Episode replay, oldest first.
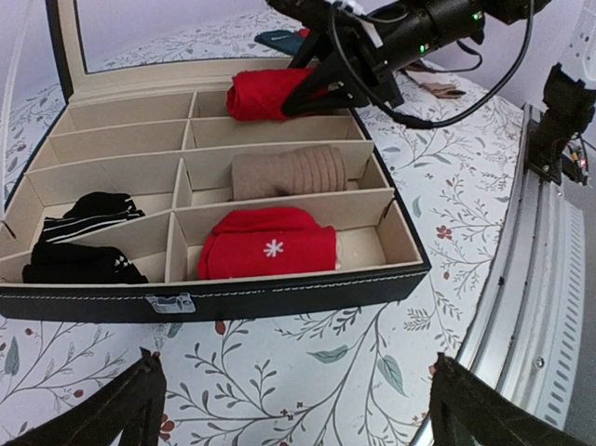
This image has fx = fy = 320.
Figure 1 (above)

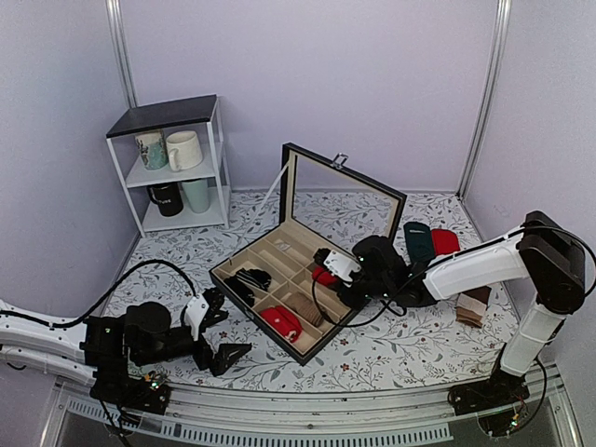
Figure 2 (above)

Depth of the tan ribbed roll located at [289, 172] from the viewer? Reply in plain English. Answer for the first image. Approximately 227 millimeters.
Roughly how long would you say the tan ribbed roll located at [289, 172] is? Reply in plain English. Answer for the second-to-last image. around 85 millimeters
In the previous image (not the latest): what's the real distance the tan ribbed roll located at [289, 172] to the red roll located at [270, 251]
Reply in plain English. Estimated: 63 millimeters.
